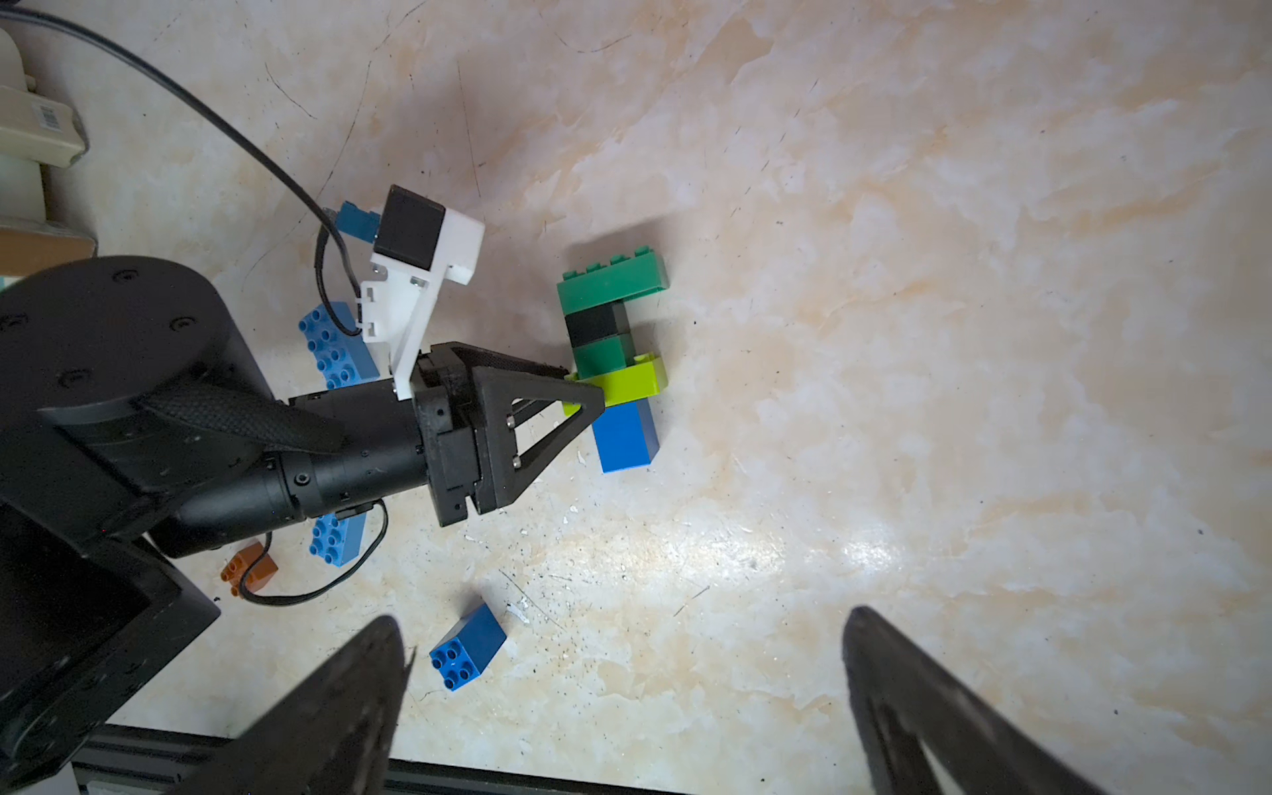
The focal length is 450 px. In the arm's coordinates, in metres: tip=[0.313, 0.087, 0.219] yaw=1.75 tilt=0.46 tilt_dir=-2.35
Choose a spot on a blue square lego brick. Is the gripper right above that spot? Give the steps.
Blue square lego brick: pixel (625, 432)
Spot straight below the gripper: (710, 437)
Error right in the image ≈ -0.049 m
Error up in the image ≈ 0.006 m
Image right, in the arm's axes = (cos(yaw), sin(yaw)) = (cos(1.75), sin(1.75)) = (-0.178, 0.984)
Image up, in the arm's axes = (-sin(yaw), cos(yaw)) = (-0.984, -0.178)
Move = error right × image right + error up × image up = -0.049 × (-0.178, 0.984) + 0.006 × (-0.984, -0.178) = (0.003, -0.049) m
Target = tip + move = (0.313, 0.087) + (0.003, -0.049) = (0.316, 0.038) m
Distance to move = √(0.003² + (-0.049)²) = 0.049 m
Lined up (within 0.02 m)? 0.049 ≥ 0.02, so no
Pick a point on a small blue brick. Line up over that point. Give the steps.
Small blue brick: pixel (474, 638)
Spot straight below the gripper: (710, 437)
Error right in the image ≈ -0.167 m
Error up in the image ≈ -0.150 m
Image right, in the arm's axes = (cos(yaw), sin(yaw)) = (cos(1.75), sin(1.75)) = (-0.178, 0.984)
Image up, in the arm's axes = (-sin(yaw), cos(yaw)) = (-0.984, -0.178)
Move = error right × image right + error up × image up = -0.167 × (-0.178, 0.984) + (-0.150) × (-0.984, -0.178) = (0.177, -0.138) m
Target = tip + move = (0.313, 0.087) + (0.177, -0.138) = (0.490, -0.051) m
Distance to move = √(0.177² + (-0.138)²) = 0.224 m
Already lined up (within 0.02 m)? 0.224 ≥ 0.02, so no
